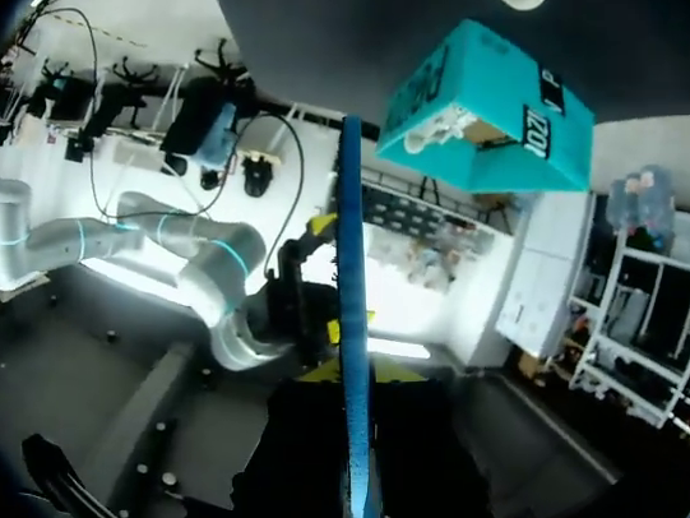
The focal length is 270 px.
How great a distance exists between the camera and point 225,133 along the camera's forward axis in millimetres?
1890

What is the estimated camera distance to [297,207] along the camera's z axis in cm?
305.9

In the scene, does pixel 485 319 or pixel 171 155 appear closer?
pixel 171 155

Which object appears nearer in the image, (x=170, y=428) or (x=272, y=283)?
(x=272, y=283)

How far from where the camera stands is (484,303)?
322.2 cm

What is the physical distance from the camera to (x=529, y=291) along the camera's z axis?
8.380 feet

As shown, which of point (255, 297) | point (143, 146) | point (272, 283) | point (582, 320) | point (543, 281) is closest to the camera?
point (272, 283)

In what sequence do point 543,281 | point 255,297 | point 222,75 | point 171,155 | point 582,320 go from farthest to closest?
point 543,281 → point 582,320 → point 222,75 → point 171,155 → point 255,297

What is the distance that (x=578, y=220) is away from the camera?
198.8 centimetres

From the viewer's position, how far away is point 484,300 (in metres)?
3.229

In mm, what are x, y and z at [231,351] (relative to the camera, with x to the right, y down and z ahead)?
(-176, 142, 371)

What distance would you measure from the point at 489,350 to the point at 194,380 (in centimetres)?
379.0

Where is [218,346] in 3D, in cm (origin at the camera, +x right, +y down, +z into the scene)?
(-21.0, 14.4, 39.6)

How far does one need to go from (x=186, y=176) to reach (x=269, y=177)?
106.8cm

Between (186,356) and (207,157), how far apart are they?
206.9 cm

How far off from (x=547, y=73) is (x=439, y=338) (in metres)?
4.018

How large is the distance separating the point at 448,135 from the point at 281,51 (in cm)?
40.8

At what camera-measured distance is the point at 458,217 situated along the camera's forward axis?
9.294 ft

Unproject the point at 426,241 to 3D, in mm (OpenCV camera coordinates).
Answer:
(1002, -210, 3207)

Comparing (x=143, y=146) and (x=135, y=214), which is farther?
(x=143, y=146)

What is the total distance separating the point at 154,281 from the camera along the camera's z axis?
2757 mm

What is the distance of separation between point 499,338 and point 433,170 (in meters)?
3.404

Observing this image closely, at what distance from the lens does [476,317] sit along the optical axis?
3.322m
